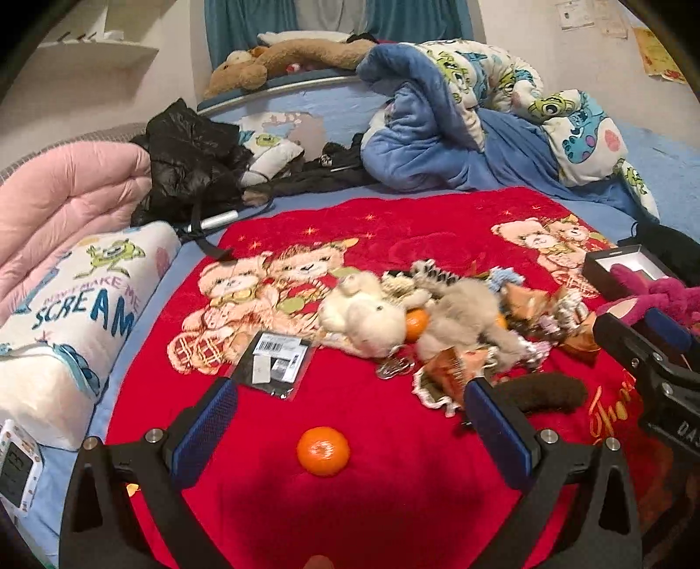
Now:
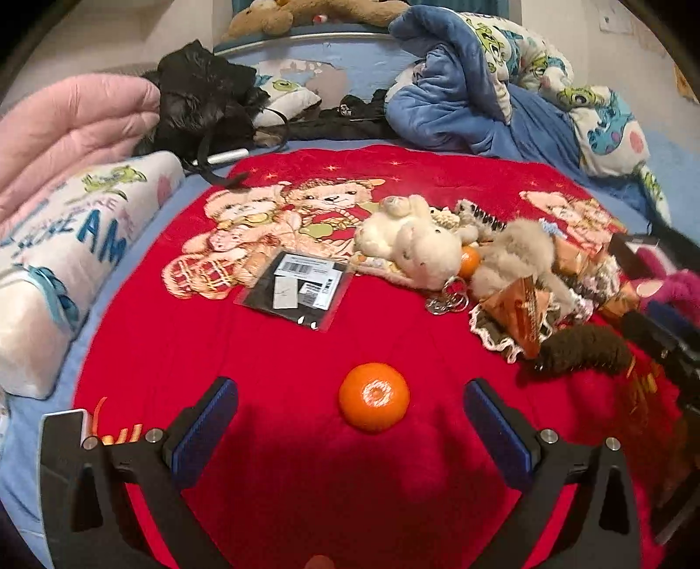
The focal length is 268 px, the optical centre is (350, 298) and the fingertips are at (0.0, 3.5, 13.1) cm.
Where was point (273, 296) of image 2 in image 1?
[251, 373]
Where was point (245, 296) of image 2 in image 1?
[231, 373]
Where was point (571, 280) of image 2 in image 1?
[524, 325]
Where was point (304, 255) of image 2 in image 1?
[277, 333]
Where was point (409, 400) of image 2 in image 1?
[349, 455]
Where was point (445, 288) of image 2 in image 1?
[391, 356]
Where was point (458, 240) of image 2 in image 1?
[401, 312]
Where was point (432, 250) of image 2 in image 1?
[373, 327]
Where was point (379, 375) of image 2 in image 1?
[324, 437]
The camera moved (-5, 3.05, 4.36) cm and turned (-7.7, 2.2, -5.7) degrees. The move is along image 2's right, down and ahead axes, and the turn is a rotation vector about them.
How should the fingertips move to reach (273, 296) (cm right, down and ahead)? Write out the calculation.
Same point in image 1: (251, 373)
Lens distortion: too large to triangulate
Estimated depth ~ 19.9 cm
Right of the camera ~ -5.9 cm
Down from the camera ~ -0.2 cm
From the fingertips = (right, down, depth) - fingertips = (-5.9, -0.2, 19.9) - (0.0, 3.5, 13.1) = (-5.9, -3.7, 6.8) cm
If I closed now, would that point be between the fingertips? no
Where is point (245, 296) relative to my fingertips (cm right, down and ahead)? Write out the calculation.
Same point in image 1: (231, 373)
Lens distortion: too large to triangulate
Estimated depth ~ 20.1 cm
Right of the camera ~ -8.3 cm
Down from the camera ~ -0.2 cm
From the fingertips = (right, down, depth) - fingertips = (-8.3, -0.2, 20.1) - (0.0, 3.5, 13.1) = (-8.3, -3.7, 7.0) cm
If I closed now, would that point be between the fingertips? no
